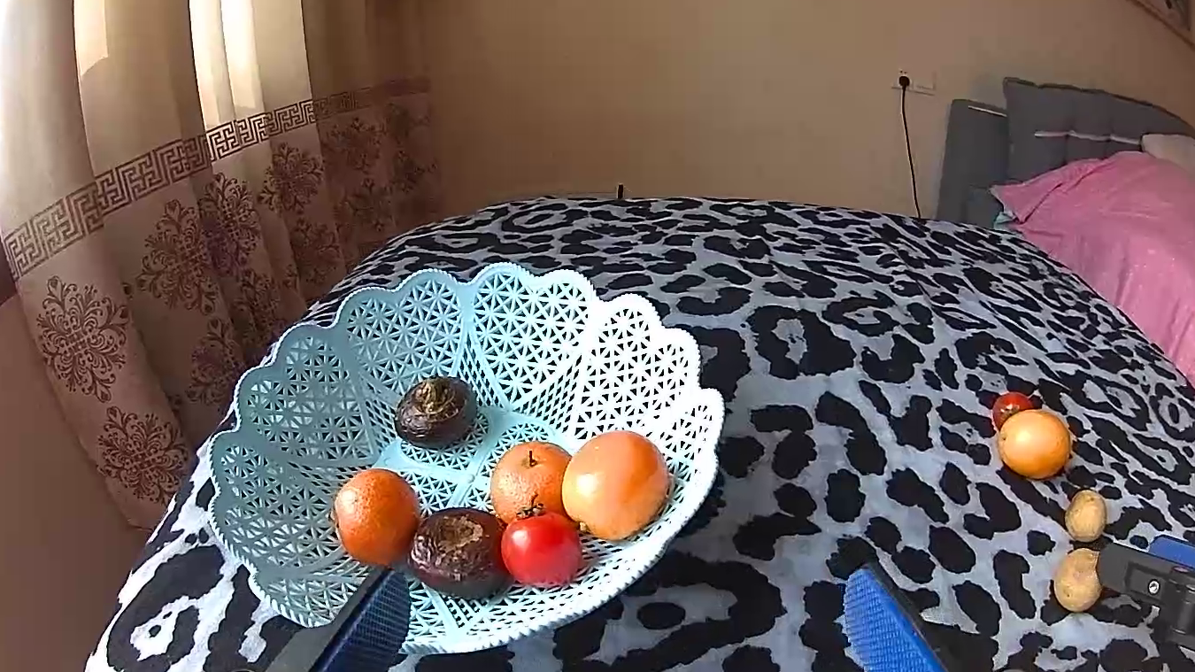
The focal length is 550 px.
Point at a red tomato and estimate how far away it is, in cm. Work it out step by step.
Location: (537, 547)
Opposite edges: (501, 549), (581, 549)
Apparent span = 581 − 501 = 80 px
True span ≈ 2.8 cm
Depth = focal length × true span ÷ apparent span = 550 × 2.8 ÷ 80 = 19.2 cm
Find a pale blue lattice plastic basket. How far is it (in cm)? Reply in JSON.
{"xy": [557, 363], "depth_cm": 28.7}
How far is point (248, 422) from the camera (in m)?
0.204
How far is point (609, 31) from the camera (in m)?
1.297
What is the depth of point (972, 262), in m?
0.456
